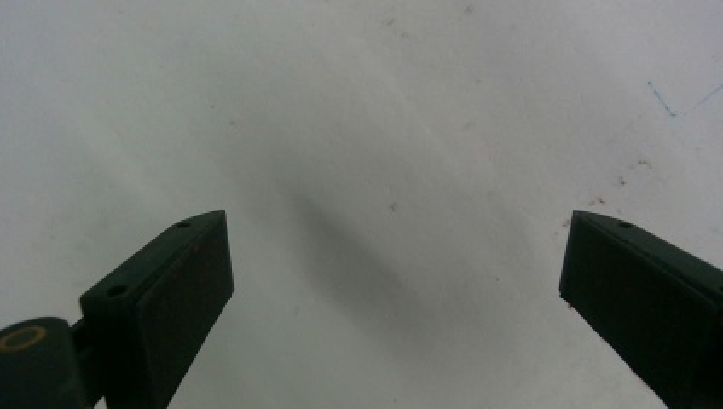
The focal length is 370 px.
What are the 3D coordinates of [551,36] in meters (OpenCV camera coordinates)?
(0.059, -0.052, 0.114)

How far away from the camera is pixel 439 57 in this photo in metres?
0.117

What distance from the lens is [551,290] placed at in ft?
0.411

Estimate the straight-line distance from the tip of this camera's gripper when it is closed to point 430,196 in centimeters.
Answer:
2.0

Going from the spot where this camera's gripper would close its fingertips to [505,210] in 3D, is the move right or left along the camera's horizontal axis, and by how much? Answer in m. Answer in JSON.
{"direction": "right", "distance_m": 0.039}

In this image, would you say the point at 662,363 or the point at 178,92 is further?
the point at 178,92

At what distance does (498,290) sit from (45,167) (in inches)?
6.31

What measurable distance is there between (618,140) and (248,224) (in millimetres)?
124

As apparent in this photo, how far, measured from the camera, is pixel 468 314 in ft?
0.419

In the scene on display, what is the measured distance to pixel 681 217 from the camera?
120mm

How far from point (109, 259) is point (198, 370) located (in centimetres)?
5.1

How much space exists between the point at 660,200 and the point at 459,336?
8.0cm

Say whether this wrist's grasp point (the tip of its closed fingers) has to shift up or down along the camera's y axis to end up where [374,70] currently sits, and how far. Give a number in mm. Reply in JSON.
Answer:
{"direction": "up", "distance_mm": 49}

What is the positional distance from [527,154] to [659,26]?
54mm

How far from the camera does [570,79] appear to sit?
0.380ft

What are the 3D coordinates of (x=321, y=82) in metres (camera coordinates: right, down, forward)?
(-0.013, -0.039, 0.119)

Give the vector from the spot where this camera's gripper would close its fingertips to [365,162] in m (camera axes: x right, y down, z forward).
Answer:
(-0.007, -0.020, 0.010)

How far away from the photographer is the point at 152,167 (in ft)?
0.408

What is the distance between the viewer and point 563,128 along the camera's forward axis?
0.118m

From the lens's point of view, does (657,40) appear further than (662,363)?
Yes

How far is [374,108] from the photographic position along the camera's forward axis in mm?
120

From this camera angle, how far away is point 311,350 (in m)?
0.132

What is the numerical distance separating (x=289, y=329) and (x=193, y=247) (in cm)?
7.0

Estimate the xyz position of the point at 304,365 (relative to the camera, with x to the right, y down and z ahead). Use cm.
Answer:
(-2.0, 5.8, 13.3)
